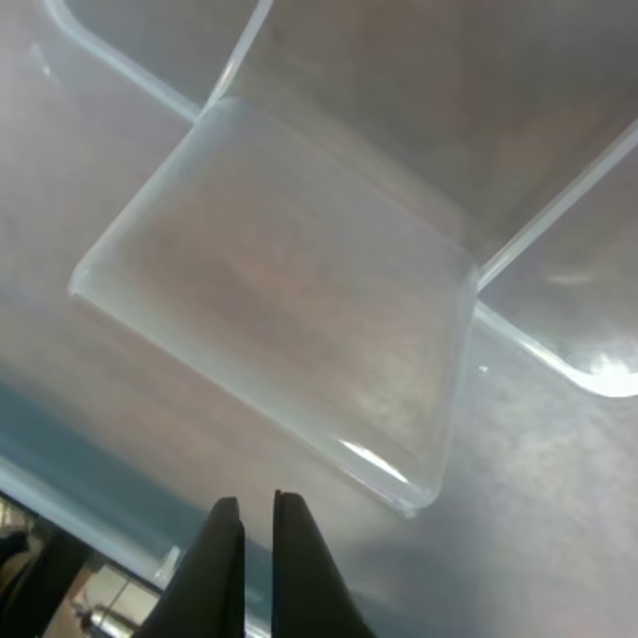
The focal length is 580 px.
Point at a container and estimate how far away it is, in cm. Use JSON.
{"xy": [272, 268], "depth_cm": 21.6}
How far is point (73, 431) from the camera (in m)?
0.304
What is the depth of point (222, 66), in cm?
18.1
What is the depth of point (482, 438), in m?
0.231
